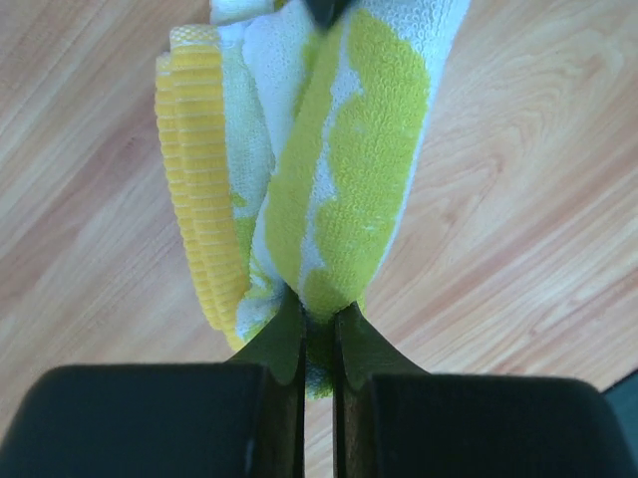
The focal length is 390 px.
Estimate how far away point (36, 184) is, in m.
0.135
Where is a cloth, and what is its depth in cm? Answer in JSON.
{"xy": [353, 99], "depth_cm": 8.9}
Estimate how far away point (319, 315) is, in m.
0.109
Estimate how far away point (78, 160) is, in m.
0.134
